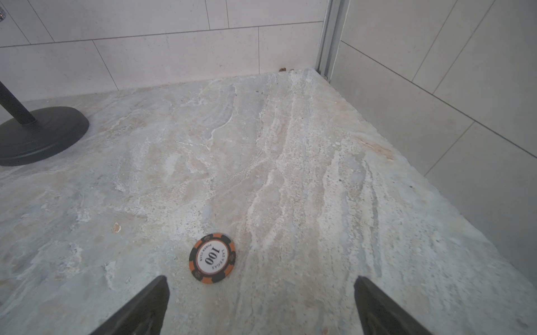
Side to side, the width of the poker chip at [213, 255] is about 0.041 metres.
The distance between the camera and the poker chip at [213, 255] comes out to 0.169 metres.
